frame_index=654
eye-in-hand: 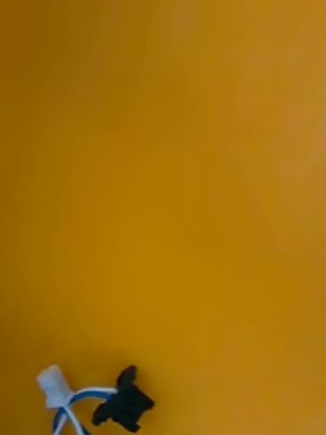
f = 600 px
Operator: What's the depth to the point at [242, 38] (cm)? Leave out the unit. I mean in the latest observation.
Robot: 13
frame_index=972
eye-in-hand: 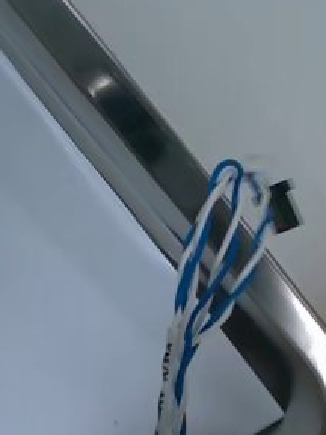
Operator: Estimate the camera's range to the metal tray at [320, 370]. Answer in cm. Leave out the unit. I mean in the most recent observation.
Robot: 17
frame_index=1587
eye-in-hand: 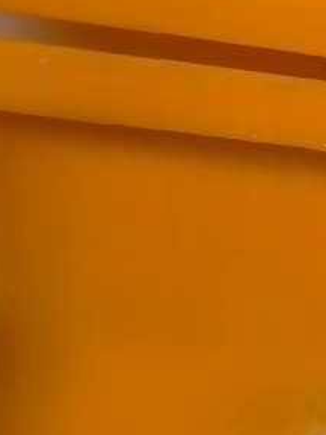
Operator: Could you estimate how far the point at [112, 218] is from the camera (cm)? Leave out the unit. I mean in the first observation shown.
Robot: 13
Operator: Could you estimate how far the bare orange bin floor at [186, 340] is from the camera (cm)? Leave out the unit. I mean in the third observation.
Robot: 22
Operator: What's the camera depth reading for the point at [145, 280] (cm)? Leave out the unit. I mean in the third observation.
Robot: 21
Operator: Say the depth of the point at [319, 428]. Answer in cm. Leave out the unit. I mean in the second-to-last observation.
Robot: 18
